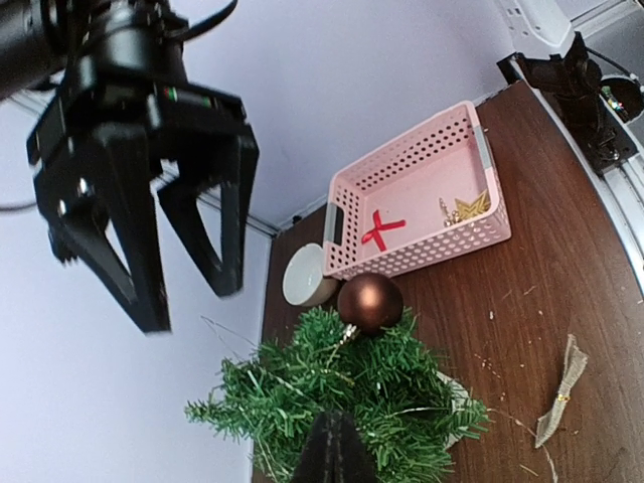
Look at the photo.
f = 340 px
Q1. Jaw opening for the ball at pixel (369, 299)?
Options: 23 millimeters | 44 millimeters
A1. 44 millimeters

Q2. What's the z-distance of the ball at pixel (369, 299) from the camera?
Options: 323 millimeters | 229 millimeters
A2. 229 millimeters

